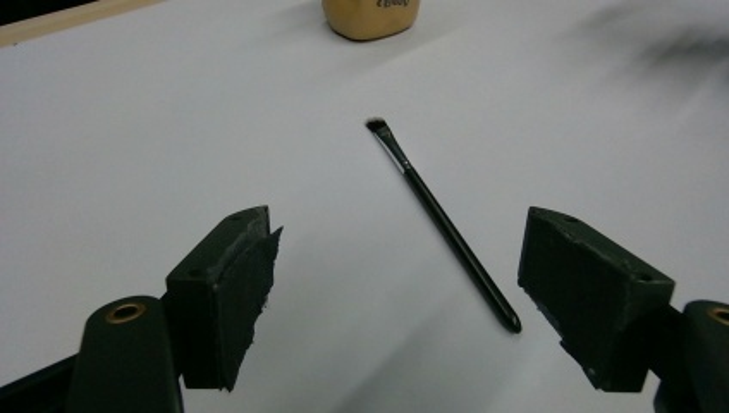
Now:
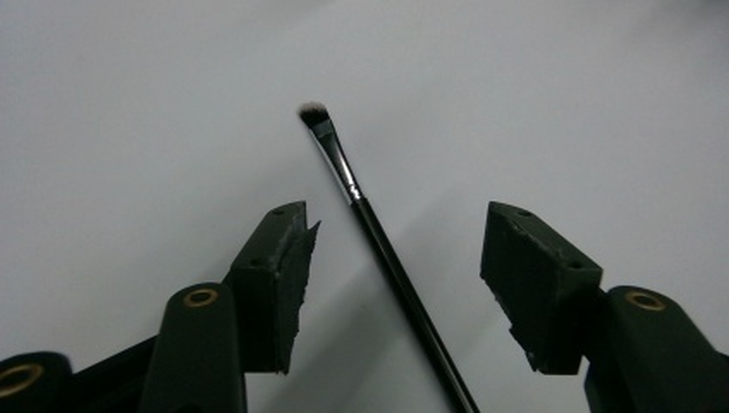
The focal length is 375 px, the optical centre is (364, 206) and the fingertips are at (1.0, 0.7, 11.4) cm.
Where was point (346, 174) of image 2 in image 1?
[400, 155]
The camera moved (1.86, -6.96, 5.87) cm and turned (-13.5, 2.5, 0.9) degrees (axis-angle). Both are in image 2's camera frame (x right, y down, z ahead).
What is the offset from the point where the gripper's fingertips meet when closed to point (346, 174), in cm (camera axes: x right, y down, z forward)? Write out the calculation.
Same point in image 1: (400, 155)
Lens distortion: small
With the camera's turn undone = (400, 155) rotated by (13.5, -2.5, -0.9) degrees = (384, 60)
Parallax in y = 60 - 174 = -114 px
Pixels from centre = 60 - 206 = -146 px
Depth = (focal length × move down - pixels from centre × move ahead) / parallax = (375 × (-6.96) - (-146) × 5.87) / (-114) = (-2610 - (-857.02)) / (-114) = -1752.98 / (-114) = 15.4 cm
Right of the camera = (x - centre x) × depth / focal length = (346 - 364) × 15.4 / 375 = -0.7 cm
Down from the camera = (y - centre y) × depth / focal length = (174 - 206) × 15.4 / 375 = -1.3 cm
Offset = (right, down, depth) - fingertips = (-0.7, -1.3, 15.4) - (1.0, 0.7, 11.4) = (-1.7, -2.0, 4.0) cm
Would closing now pinch that exact spot? no
